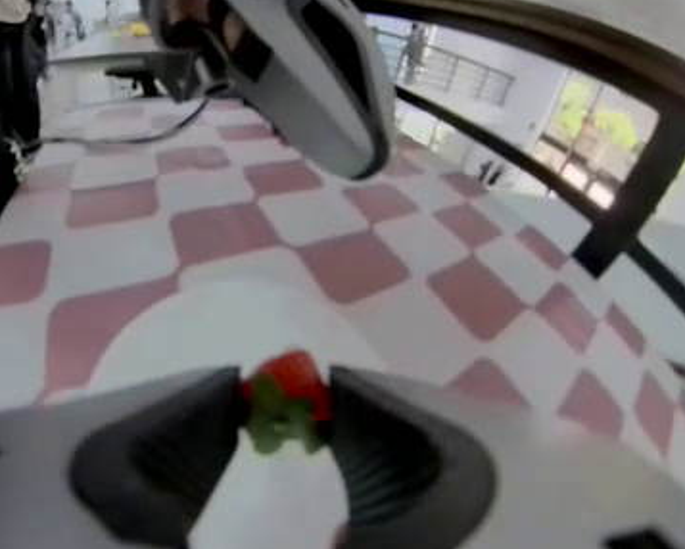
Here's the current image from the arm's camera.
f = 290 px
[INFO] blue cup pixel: Blue cup not visible
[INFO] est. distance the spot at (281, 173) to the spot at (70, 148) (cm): 27.2
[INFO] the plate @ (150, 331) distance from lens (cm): 13.6
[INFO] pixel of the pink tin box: Not found
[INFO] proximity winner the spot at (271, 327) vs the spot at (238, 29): spot at (238, 29)
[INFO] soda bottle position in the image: No soda bottle in view
